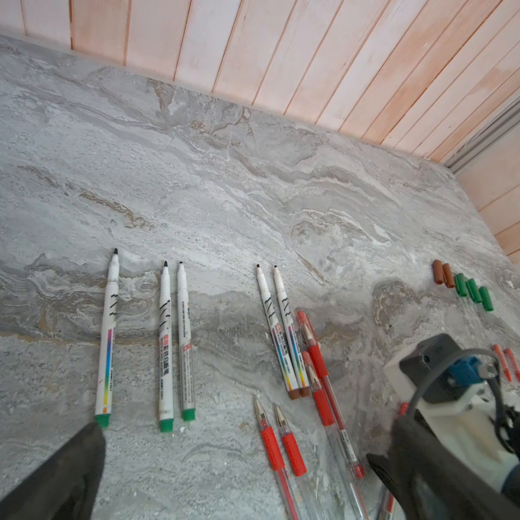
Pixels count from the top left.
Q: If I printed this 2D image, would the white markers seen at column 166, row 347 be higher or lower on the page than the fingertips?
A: higher
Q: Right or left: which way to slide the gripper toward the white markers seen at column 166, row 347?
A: left
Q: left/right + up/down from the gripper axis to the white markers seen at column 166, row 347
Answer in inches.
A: 3 left and 3 down
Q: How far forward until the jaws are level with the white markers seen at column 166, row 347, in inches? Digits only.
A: 5
